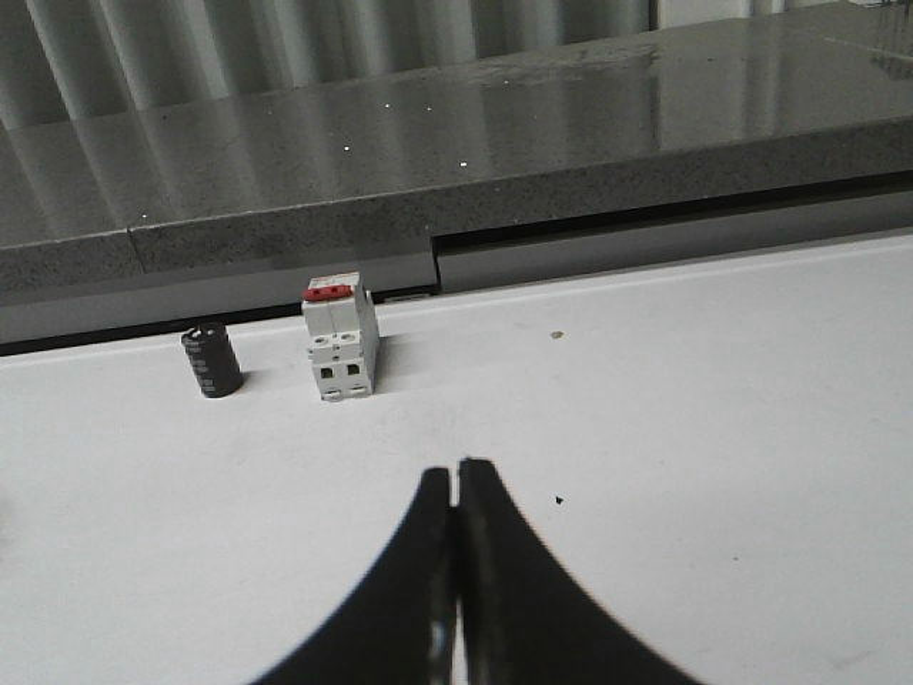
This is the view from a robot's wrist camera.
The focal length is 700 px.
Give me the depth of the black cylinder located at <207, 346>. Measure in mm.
479 mm

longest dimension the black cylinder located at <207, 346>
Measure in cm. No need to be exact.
5 cm

